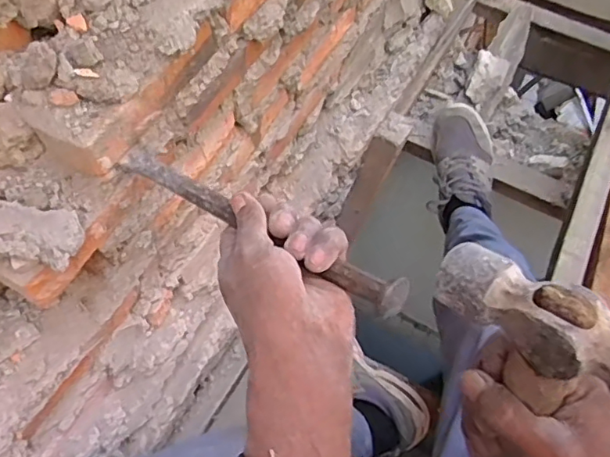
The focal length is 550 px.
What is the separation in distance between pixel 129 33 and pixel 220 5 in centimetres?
9.1

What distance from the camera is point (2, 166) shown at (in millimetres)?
452

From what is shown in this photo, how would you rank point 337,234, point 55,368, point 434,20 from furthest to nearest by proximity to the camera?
point 434,20, point 55,368, point 337,234

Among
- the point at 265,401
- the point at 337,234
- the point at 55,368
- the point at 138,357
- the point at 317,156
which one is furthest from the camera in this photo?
the point at 317,156

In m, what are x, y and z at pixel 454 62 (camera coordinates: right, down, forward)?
(0.345, -0.383, 1.242)

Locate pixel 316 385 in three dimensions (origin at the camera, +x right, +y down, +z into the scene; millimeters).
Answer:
(7, 89, 319)

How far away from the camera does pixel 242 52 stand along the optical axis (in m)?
0.569

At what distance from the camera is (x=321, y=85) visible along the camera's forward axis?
83.4 centimetres

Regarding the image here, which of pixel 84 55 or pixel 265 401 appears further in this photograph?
pixel 84 55

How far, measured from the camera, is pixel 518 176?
107.1 cm

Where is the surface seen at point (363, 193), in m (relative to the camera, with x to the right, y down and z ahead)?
(0.089, -0.055, 0.829)

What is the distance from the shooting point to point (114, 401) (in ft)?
2.105

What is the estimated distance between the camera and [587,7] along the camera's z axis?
6.554 feet

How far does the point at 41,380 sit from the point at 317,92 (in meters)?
0.543

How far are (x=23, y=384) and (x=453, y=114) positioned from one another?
0.826m

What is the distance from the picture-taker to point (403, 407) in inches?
31.09

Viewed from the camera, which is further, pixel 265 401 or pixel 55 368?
pixel 55 368

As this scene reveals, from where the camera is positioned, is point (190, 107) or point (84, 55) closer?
point (84, 55)

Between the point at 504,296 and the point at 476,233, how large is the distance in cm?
61.8

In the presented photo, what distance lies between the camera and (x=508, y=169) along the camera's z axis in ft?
3.542

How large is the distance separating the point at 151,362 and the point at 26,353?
0.173 m

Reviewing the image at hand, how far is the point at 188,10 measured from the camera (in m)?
0.470

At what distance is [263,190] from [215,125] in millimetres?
228
